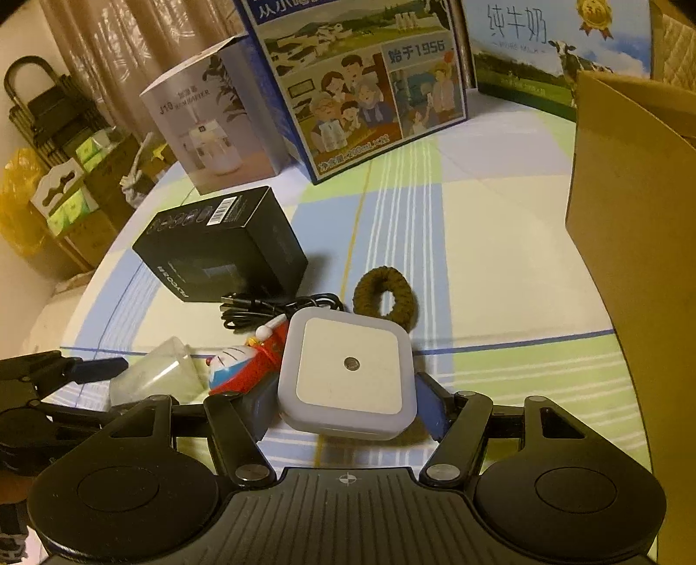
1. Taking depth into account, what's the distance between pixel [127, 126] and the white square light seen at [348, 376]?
191.0 centimetres
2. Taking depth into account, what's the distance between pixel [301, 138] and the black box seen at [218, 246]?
16.0 centimetres
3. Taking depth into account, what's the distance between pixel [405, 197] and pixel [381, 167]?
6.6 centimetres
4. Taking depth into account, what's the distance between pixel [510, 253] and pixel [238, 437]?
21.4 centimetres
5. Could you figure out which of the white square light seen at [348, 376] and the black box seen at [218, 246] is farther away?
the black box
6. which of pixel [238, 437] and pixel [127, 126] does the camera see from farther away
pixel [127, 126]
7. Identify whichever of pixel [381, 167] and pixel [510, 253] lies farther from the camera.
pixel [381, 167]
